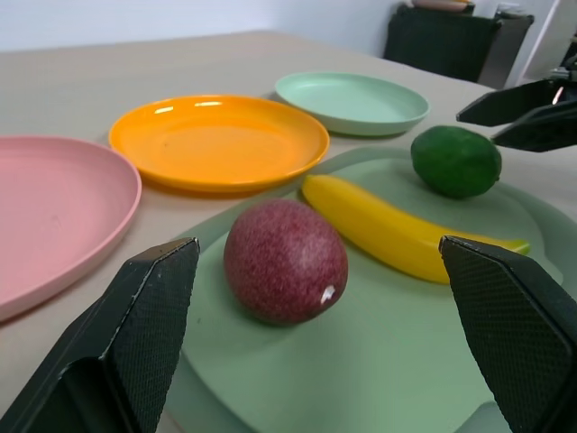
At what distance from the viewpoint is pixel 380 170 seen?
32.8 cm

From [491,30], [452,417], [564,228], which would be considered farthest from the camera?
[491,30]

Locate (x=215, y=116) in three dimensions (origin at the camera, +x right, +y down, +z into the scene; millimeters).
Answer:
(-81, -112, 393)

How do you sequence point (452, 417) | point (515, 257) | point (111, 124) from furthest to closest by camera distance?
1. point (111, 124)
2. point (452, 417)
3. point (515, 257)

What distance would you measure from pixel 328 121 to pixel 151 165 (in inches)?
7.33

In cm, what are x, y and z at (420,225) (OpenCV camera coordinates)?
(8.1, 0.5, 21.9)

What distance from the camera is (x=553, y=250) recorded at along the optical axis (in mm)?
250

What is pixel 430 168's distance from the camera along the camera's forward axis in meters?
0.293

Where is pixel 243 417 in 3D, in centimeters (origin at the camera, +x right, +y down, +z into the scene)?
(-1.8, 7.9, 14.0)

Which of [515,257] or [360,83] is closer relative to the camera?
[515,257]

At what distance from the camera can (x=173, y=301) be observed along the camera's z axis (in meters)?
0.081

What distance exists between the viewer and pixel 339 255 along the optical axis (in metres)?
0.173

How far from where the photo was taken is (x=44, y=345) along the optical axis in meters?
0.164

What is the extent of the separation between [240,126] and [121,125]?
11.9 centimetres

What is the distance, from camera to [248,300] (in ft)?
0.544

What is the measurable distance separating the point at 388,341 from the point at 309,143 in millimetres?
218

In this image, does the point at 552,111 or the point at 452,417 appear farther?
the point at 552,111

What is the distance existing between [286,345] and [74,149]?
0.236m

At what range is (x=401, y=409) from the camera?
5.88 inches

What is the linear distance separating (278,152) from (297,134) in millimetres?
39

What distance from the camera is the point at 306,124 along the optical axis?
0.369 meters

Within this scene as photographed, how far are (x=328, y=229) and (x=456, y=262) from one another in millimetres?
91
